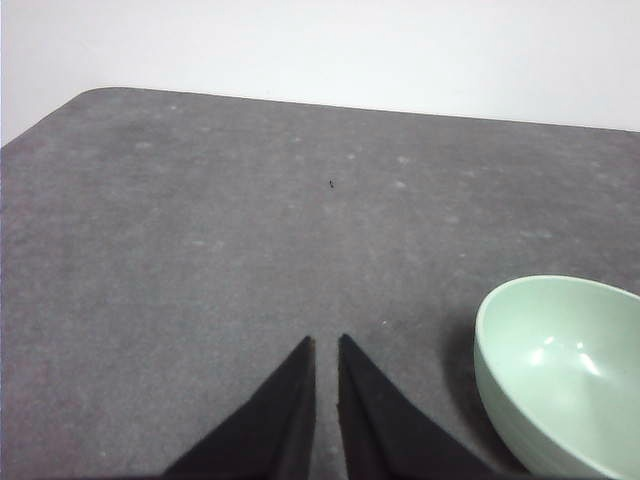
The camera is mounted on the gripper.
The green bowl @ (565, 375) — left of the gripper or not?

no

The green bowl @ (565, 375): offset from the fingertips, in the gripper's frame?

right by 14.7 cm; down by 10.7 cm; forward by 13.1 cm

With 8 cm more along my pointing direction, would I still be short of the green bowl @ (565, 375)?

yes

